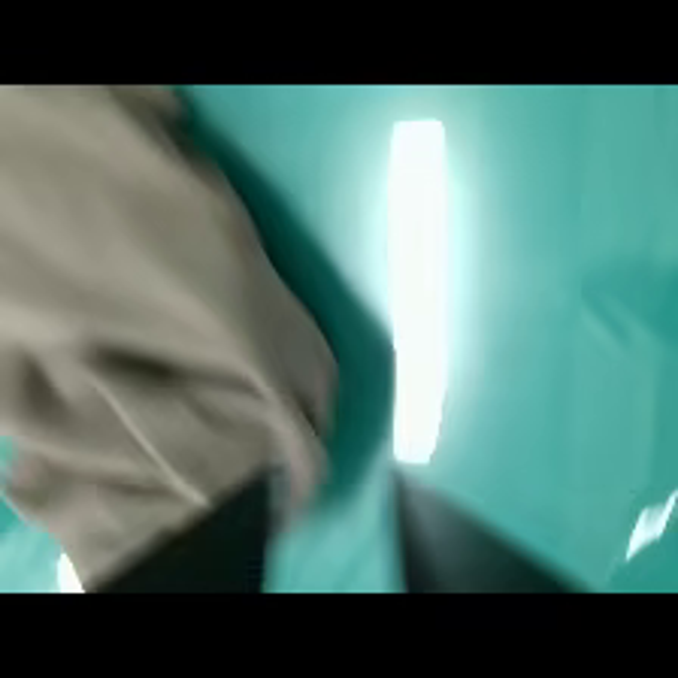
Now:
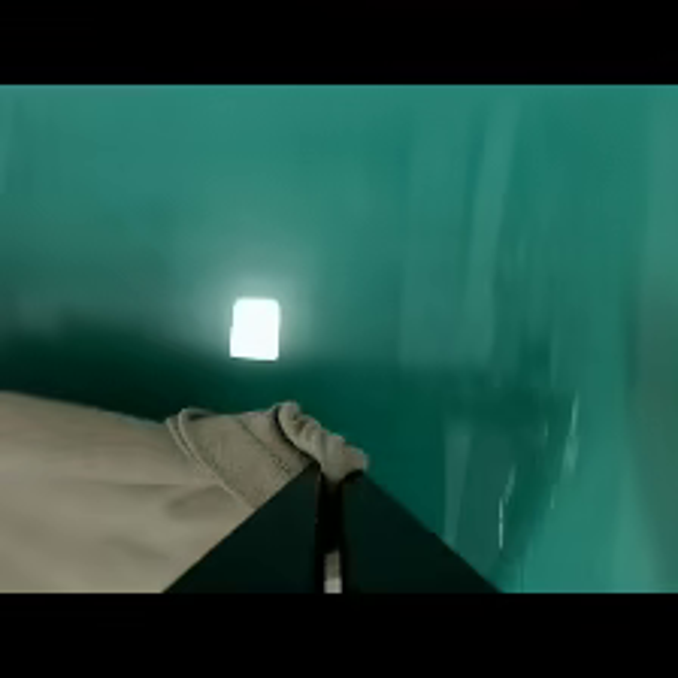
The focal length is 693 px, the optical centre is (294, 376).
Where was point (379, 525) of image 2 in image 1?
on the gripper
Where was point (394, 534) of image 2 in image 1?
on the gripper
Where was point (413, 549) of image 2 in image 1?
on the gripper
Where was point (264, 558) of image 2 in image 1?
on the gripper
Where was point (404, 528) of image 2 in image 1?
on the gripper
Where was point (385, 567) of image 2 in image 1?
on the gripper
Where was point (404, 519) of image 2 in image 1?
on the gripper
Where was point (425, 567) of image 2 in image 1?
on the gripper
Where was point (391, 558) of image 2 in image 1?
on the gripper
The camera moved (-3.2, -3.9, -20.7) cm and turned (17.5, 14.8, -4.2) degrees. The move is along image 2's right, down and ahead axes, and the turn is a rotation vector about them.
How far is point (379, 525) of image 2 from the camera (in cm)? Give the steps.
Match in image 1: it moves with the camera, so can't triangulate
Estimated depth ≈ 13.0 cm
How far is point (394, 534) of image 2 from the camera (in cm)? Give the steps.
Match in image 1: it moves with the camera, so can't triangulate
Estimated depth ≈ 12.6 cm
